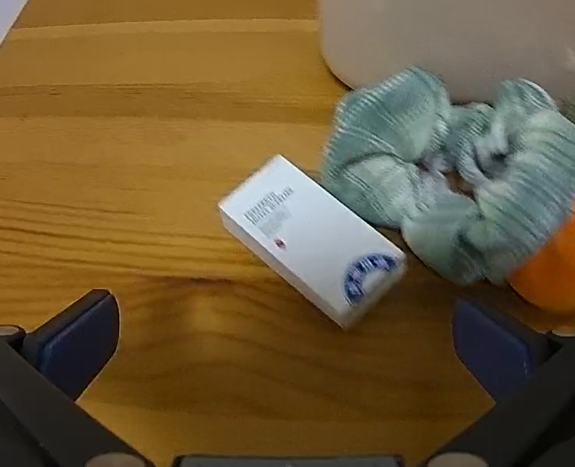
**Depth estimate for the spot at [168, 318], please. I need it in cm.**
Maybe 19.2 centimetres.

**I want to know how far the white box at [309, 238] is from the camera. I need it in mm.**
About 190 millimetres from the camera.

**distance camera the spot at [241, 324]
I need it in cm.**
I'd estimate 19.0 centimetres.

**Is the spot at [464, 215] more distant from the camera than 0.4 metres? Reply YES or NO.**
NO.

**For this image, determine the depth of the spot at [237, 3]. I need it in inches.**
11.3 inches, roughly.

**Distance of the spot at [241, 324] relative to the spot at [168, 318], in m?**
roughly 0.025 metres

